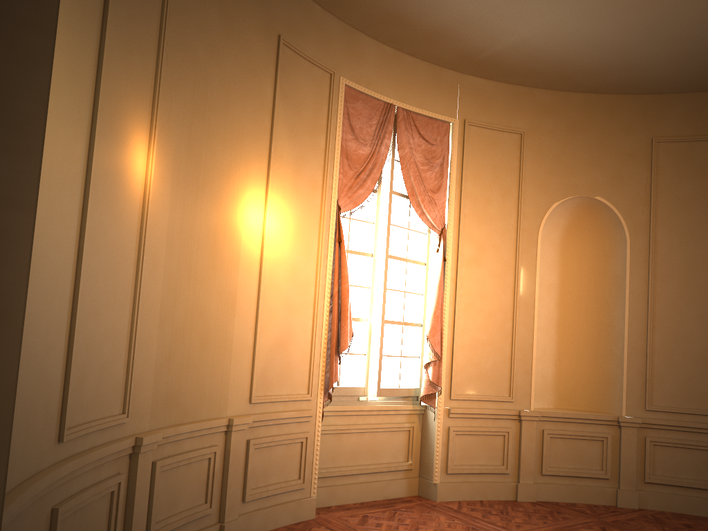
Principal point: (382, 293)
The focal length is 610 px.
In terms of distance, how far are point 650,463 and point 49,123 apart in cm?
597

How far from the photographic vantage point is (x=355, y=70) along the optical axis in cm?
549

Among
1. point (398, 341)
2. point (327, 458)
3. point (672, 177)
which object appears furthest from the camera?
point (672, 177)

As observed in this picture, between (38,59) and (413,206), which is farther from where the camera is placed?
(413,206)

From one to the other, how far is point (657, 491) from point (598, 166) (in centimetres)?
335

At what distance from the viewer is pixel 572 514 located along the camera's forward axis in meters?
5.68

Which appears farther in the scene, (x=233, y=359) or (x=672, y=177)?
(x=672, y=177)

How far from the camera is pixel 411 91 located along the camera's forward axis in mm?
5937

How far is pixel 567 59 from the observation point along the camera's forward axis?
5.82 meters

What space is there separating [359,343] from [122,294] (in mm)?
2888

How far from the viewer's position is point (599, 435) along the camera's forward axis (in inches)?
244

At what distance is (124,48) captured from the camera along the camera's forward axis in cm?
296

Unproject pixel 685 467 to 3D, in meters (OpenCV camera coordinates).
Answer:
(2.99, 1.71, 6.04)

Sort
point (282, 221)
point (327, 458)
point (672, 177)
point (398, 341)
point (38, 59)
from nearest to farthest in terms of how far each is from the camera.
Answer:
point (38, 59), point (282, 221), point (327, 458), point (398, 341), point (672, 177)

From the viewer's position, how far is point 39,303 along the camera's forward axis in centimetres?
221

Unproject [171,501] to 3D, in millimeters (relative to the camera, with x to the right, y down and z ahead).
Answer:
(-1284, 1267, 3740)

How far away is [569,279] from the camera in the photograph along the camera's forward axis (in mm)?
6817

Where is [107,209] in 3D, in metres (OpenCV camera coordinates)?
(-1.29, -0.40, 2.89)

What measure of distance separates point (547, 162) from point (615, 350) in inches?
82.4

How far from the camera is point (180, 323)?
148 inches

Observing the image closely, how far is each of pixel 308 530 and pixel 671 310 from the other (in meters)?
4.15

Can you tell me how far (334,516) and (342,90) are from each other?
3653mm
